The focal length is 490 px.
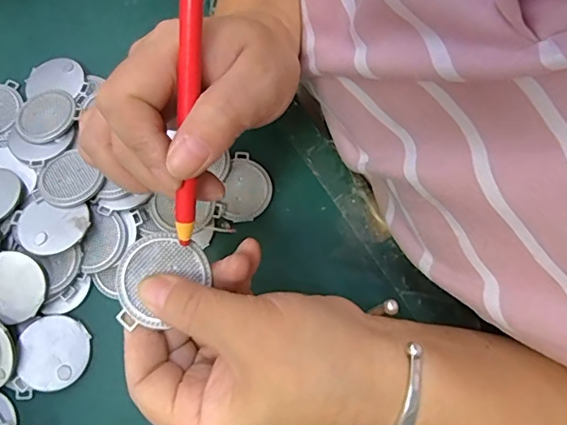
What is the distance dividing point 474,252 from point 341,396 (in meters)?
0.084

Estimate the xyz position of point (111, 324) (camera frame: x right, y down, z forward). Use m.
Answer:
(-0.104, 0.067, 0.294)

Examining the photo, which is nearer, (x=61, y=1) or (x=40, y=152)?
(x=40, y=152)

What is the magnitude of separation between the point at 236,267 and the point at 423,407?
88 millimetres

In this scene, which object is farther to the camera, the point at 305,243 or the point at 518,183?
the point at 305,243

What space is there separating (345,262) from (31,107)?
22.8cm

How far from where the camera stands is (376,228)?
32.4 cm

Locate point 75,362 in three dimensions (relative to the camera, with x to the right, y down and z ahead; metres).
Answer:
(-0.121, 0.087, 0.283)

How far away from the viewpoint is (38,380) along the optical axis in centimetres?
27.5

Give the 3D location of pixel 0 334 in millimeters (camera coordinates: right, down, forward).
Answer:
(-156, 67, 263)

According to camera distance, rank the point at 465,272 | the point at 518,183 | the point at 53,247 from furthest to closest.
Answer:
the point at 53,247 → the point at 465,272 → the point at 518,183

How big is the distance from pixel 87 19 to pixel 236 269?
9.39 inches

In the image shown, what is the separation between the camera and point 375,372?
0.188m

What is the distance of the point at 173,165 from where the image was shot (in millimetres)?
184

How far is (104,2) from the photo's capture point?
1.108 ft

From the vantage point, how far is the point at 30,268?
273 mm

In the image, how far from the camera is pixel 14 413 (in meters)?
0.277

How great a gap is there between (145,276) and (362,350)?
0.095 m

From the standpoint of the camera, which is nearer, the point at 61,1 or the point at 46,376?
the point at 46,376

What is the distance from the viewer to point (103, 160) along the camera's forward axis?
207 mm

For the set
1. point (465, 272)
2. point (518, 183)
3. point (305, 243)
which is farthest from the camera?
point (305, 243)

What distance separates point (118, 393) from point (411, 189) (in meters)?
0.204

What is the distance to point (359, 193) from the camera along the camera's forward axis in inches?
12.79
